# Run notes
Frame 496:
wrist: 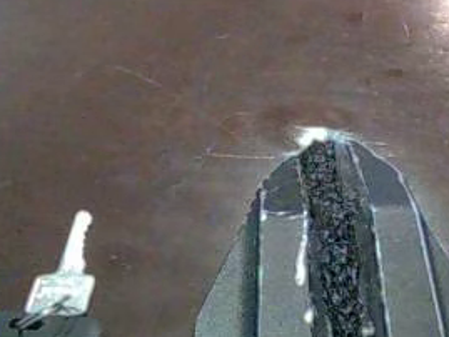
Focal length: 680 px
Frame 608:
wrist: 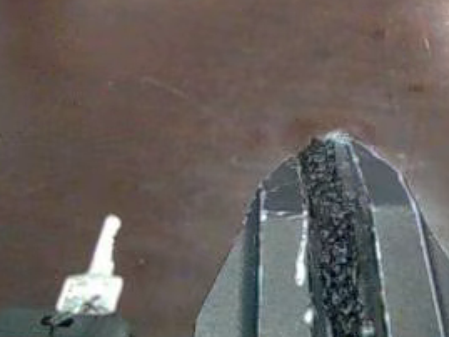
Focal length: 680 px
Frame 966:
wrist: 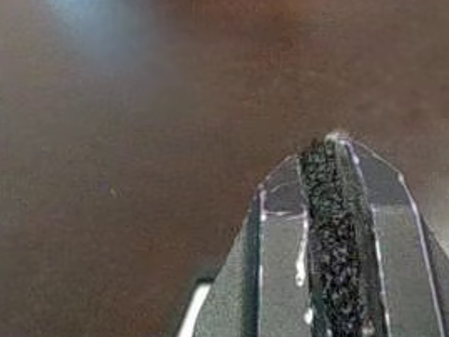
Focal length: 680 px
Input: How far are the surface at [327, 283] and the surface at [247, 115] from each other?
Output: 347 millimeters
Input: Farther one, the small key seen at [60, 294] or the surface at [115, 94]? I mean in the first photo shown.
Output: the surface at [115, 94]
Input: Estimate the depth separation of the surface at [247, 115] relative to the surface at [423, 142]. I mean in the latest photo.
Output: 70 millimeters
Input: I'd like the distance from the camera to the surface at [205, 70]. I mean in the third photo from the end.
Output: 359 millimeters
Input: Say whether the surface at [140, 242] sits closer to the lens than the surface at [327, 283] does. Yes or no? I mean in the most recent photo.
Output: no
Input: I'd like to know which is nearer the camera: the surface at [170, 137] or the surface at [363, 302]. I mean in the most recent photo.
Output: the surface at [363, 302]
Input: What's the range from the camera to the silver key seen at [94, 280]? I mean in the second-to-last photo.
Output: 299 millimeters
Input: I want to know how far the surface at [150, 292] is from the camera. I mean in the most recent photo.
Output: 344 millimeters
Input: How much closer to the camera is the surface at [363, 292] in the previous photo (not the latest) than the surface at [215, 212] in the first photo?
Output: 221 millimeters
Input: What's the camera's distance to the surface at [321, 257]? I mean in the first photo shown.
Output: 81 millimeters
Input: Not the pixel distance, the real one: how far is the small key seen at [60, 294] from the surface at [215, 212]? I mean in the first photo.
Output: 71 millimeters
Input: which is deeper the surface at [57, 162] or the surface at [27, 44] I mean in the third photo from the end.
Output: the surface at [27, 44]
